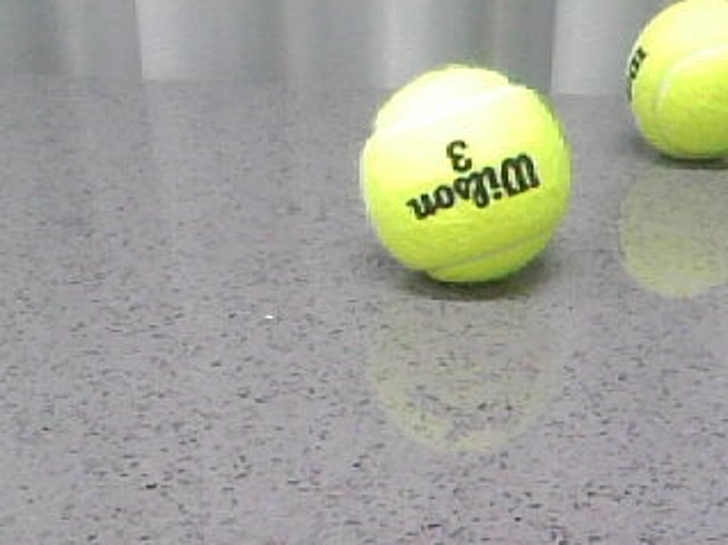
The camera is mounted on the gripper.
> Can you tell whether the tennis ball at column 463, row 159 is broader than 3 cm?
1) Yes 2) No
1
